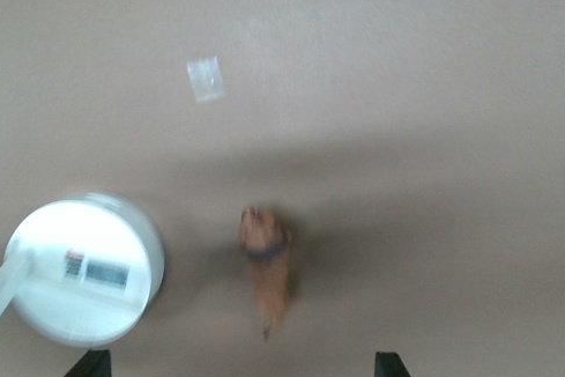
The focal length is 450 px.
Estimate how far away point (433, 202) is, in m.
0.36
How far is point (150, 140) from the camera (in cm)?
35.8
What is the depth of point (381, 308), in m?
0.38
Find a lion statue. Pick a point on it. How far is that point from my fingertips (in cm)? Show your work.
Where the fingertips would meet: pixel (244, 361), depth ≈ 16.4 cm
Lion statue: pixel (269, 278), depth ≈ 31.8 cm
Ahead = object depth - fingertip depth = 31.8 - 16.4 = 15.4 cm
Right of the fingertips ≈ 0.8 cm
Down from the fingertips ≈ -0.1 cm
Distance = √(ahead² + right² + down²) = √(15.4² + 0.8² + (-0.1)²) = 15.4 cm
